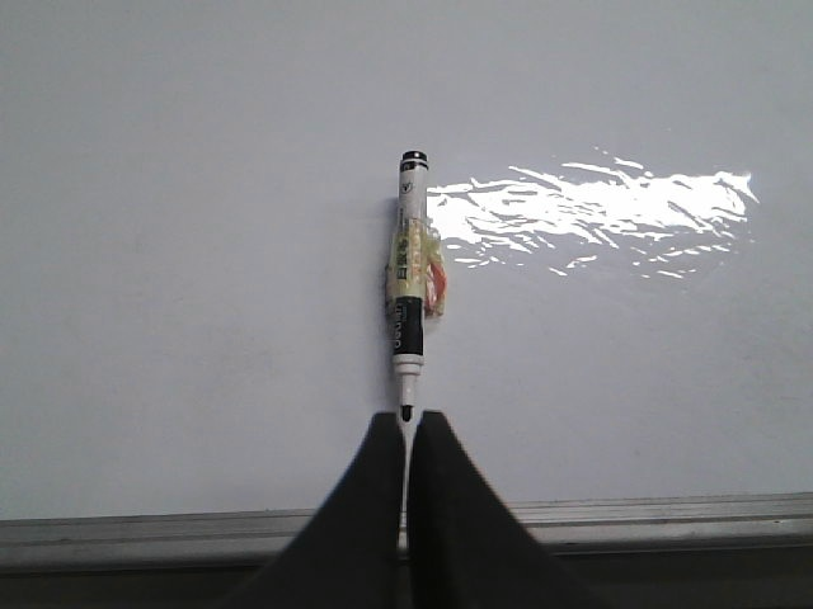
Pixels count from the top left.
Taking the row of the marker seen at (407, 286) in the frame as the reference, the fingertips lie below it.
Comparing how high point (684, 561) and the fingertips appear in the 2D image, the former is lower.
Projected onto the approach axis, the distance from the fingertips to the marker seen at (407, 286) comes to 0.18 m.
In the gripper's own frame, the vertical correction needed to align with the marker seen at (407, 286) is 0.04 m down.
